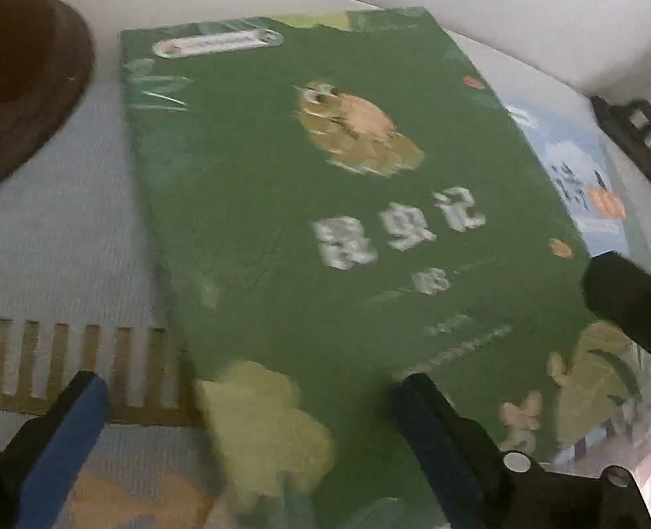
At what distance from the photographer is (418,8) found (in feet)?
0.629

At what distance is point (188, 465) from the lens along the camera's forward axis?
0.106 m

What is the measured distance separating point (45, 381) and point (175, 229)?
6.5 centimetres

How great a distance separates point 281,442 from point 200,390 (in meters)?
0.028

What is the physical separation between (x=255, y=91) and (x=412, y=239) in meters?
0.081

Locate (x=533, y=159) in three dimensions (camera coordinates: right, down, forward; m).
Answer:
(0.098, -0.047, 0.166)

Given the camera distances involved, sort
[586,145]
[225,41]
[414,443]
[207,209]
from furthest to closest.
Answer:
[586,145] > [225,41] > [207,209] > [414,443]

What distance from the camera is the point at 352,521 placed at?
0.105 meters

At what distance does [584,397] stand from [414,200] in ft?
0.341

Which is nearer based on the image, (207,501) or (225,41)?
(207,501)

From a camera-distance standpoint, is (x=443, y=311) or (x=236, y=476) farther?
(x=443, y=311)

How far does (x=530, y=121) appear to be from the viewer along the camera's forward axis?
0.663 ft

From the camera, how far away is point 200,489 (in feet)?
0.345

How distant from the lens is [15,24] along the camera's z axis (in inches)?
4.40

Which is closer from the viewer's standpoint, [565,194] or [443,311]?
[443,311]

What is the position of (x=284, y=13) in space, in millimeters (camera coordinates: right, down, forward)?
(-16, -134, 186)

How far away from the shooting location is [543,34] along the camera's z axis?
0.243 metres

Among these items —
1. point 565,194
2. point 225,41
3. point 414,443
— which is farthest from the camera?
point 565,194

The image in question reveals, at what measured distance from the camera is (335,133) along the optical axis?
0.147 m

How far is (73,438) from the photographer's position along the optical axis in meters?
0.076

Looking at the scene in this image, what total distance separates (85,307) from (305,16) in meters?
0.163

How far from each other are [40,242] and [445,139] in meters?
0.159

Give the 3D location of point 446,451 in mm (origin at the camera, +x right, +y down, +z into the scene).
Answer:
(29, 42, 82)
